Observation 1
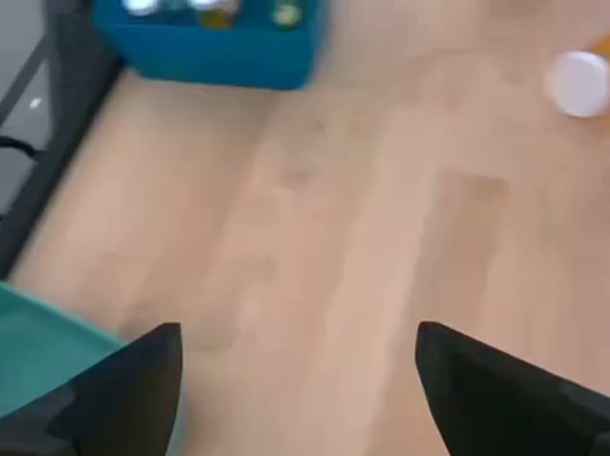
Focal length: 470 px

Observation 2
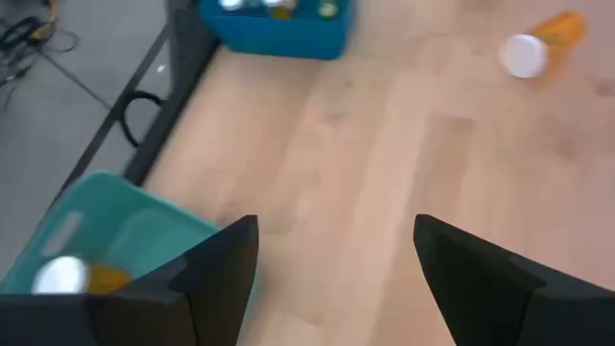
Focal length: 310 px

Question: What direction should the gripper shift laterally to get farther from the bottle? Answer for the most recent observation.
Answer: Left

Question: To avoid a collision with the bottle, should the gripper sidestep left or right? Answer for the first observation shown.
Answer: Left

